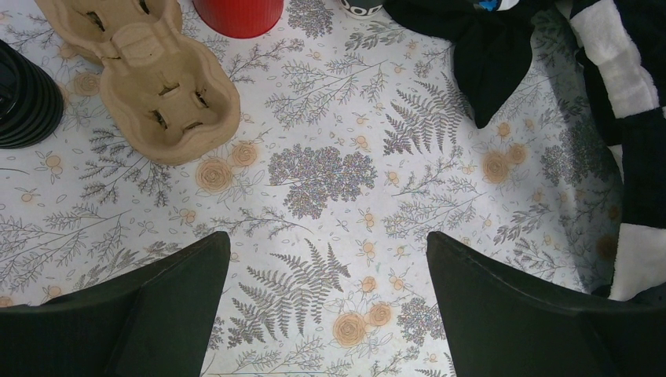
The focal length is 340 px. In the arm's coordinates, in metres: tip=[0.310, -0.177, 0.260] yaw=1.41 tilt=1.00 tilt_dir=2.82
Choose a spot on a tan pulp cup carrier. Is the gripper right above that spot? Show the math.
Tan pulp cup carrier: at (167, 89)
Spot straight below the gripper: (279, 230)
Error right in the picture ≈ -0.119 m
Error up in the picture ≈ 0.143 m
Picture right, in the arm's axes = (cos(yaw), sin(yaw)) = (cos(1.41), sin(1.41)) = (0.160, 0.987)
Picture up, in the arm's axes = (-sin(yaw), cos(yaw)) = (-0.987, 0.160)
Move = error right * picture right + error up * picture up = -0.119 * (0.160, 0.987) + 0.143 * (-0.987, 0.160) = (-0.160, -0.095) m
Goal = tip + move = (0.310, -0.177) + (-0.160, -0.095) = (0.150, -0.272) m
Length of the move = sqrt((-0.160)^2 + (-0.095)^2) = 0.186 m
Lined up (within 0.02 m)? 0.186 >= 0.02, so no
